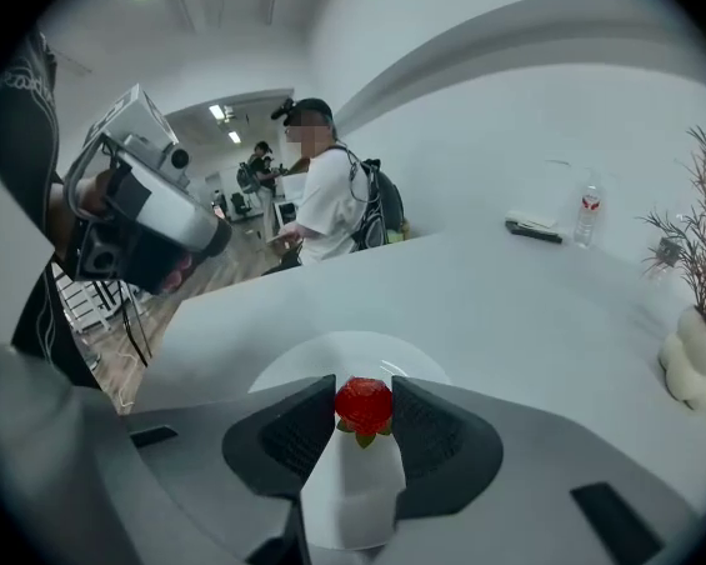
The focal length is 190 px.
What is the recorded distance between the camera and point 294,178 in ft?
5.945

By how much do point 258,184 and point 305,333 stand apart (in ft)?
10.189

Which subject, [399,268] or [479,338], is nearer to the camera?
[479,338]

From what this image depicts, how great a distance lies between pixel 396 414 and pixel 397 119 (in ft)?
4.469

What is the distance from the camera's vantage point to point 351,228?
2.583ft

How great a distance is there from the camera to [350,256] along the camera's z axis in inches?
14.26

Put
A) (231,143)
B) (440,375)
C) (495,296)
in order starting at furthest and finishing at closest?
(231,143) → (495,296) → (440,375)

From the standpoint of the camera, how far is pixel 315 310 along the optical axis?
22.9 cm

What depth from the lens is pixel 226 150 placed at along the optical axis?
3.618 metres

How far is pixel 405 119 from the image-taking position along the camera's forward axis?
866mm

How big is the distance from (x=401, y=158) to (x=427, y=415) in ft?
4.208

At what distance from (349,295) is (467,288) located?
0.162 m

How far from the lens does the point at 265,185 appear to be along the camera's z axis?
263.6cm

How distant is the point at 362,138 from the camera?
1.317m

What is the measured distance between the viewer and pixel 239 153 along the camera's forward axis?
3746 millimetres

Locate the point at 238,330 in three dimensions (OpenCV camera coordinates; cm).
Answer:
(-14.2, 5.8, 21.1)

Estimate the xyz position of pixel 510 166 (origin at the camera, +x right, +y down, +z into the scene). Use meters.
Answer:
(0.557, -0.425, 0.491)

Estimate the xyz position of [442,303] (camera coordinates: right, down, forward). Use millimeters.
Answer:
(108, 24, 210)

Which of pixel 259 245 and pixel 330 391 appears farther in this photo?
pixel 259 245

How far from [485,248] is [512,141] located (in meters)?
0.517

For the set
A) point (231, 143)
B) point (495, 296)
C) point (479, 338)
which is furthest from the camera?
point (231, 143)

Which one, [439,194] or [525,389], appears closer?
[525,389]

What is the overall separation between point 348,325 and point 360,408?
10.9 cm
